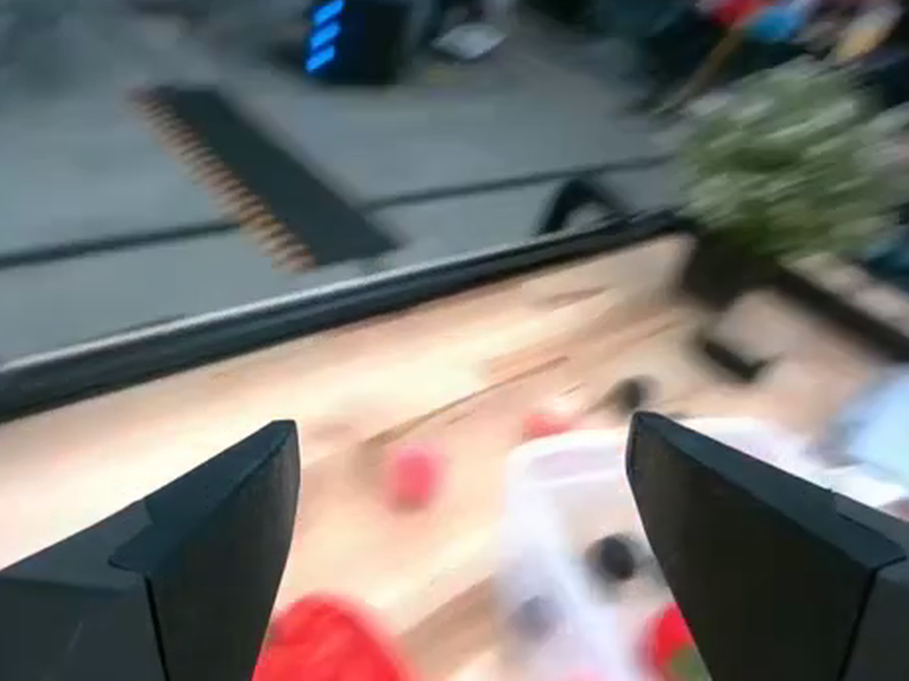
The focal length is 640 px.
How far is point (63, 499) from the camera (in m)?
0.296
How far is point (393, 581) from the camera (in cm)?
30.6
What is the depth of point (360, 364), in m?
0.424
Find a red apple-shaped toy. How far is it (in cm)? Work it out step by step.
Location: (417, 464)
Edges: (414, 444), (414, 507)
Size in pixels = 507 - 444 = 63 px
Physical size: about 3.3 cm
Distance from the camera = focal length * physical size / size in pixels = 640 * 3.3 / 63 = 33.5 cm
